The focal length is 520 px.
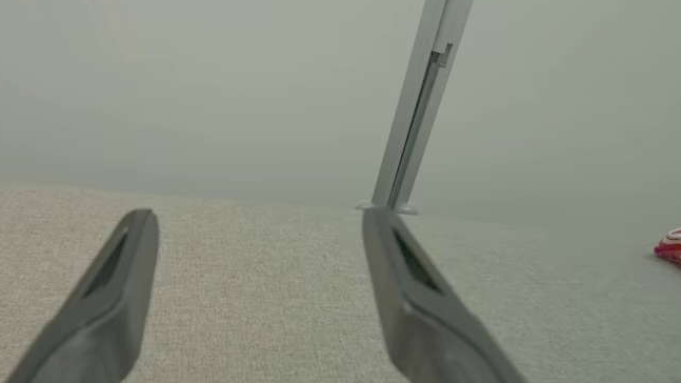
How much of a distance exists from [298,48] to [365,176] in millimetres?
224

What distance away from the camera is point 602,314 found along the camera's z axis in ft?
1.328

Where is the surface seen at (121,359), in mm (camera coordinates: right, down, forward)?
(-34, 26, 76)

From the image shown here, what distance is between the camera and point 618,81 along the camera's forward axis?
0.827 meters

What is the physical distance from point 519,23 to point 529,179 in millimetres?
254

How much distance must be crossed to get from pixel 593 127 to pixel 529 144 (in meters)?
0.102

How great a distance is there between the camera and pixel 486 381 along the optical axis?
69mm

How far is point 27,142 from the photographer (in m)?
0.646

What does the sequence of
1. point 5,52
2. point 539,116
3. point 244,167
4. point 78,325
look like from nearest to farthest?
point 78,325
point 5,52
point 244,167
point 539,116

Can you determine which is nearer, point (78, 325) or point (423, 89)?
point (78, 325)

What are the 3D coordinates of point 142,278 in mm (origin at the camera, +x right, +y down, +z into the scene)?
(-34, 15, 85)

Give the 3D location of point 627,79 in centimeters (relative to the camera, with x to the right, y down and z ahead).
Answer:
(43.1, -17.0, 82.9)

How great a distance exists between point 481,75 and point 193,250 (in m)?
0.561

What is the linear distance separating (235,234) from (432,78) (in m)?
0.469

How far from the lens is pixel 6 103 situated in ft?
2.033

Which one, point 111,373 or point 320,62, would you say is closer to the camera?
point 111,373

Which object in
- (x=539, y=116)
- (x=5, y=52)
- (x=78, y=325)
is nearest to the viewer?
(x=78, y=325)

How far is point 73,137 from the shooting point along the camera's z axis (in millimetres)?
660

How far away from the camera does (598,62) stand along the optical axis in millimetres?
806

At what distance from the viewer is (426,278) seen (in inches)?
3.52

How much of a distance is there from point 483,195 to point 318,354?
2.097 feet

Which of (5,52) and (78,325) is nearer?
(78,325)

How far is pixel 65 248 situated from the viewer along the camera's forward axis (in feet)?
1.081
